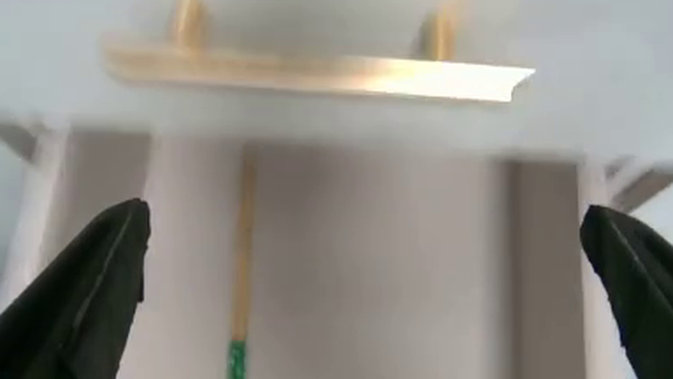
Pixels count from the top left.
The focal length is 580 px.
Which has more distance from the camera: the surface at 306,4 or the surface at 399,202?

the surface at 399,202

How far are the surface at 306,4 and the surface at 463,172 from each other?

30.9 cm

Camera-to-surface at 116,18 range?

21.2 cm

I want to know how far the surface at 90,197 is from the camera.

36.1 cm

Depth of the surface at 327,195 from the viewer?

48.0 cm

